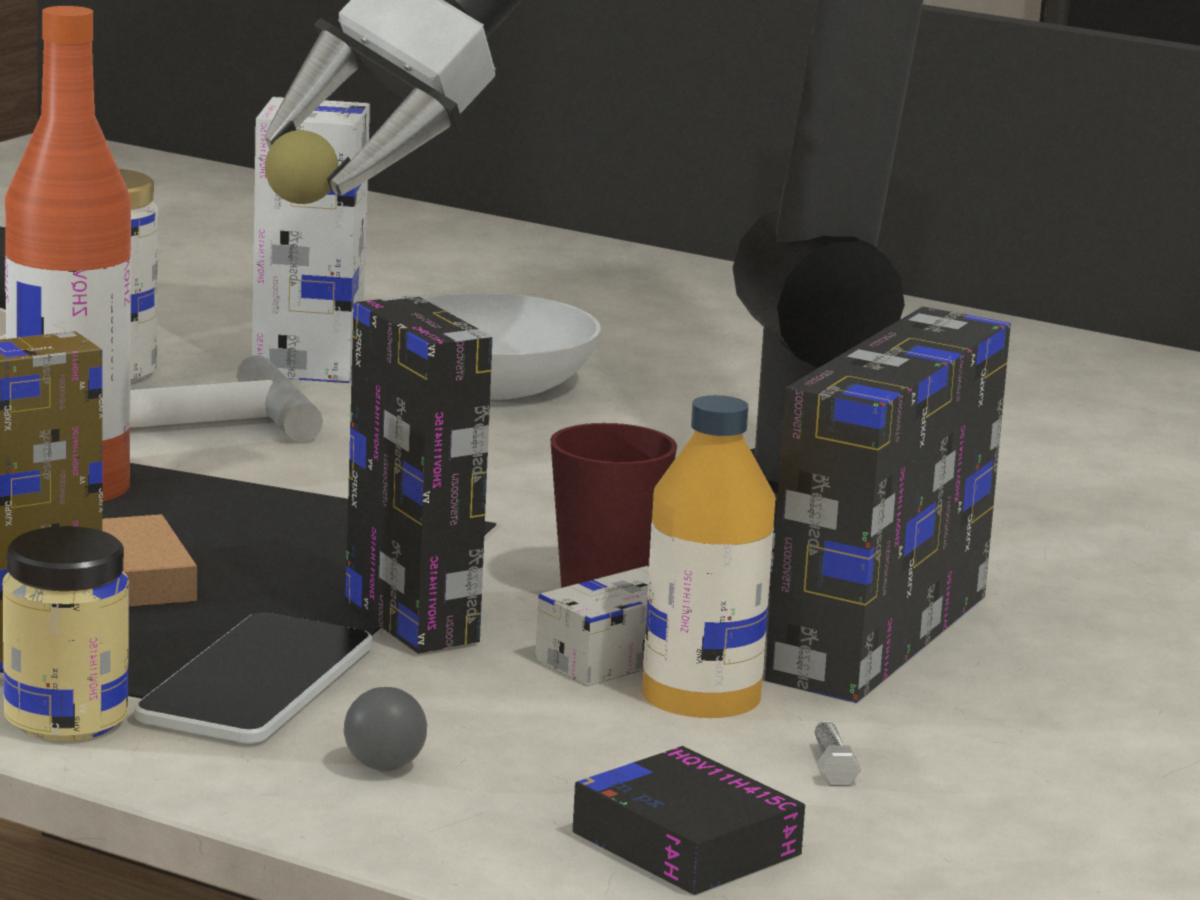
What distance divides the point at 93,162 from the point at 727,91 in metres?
0.763

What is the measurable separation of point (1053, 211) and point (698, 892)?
3.474 ft

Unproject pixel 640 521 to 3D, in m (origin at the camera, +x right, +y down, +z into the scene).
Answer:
(0.023, 0.041, 1.879)

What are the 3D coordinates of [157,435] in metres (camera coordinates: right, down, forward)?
(-0.292, -0.010, 2.160)

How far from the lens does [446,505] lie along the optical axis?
5.905 feet

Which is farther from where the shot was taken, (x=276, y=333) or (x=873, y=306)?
(x=276, y=333)

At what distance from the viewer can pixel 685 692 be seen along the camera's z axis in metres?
1.757

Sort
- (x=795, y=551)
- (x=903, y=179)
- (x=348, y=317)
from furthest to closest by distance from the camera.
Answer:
1. (x=903, y=179)
2. (x=348, y=317)
3. (x=795, y=551)

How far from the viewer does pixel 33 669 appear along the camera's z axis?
1.673 m

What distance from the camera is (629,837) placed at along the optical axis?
5.197 ft

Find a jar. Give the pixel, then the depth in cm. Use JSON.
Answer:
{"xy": [65, 633], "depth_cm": 166.4}

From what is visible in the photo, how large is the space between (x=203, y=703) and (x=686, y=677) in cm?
25.8

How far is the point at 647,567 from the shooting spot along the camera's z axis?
1.858 m

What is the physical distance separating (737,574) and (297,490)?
0.425 m

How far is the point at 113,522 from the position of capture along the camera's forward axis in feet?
6.331

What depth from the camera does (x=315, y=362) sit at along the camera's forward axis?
2.283 m

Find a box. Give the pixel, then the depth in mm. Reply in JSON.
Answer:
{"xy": [688, 819], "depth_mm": 1571}

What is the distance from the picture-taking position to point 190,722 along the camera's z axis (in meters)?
1.700
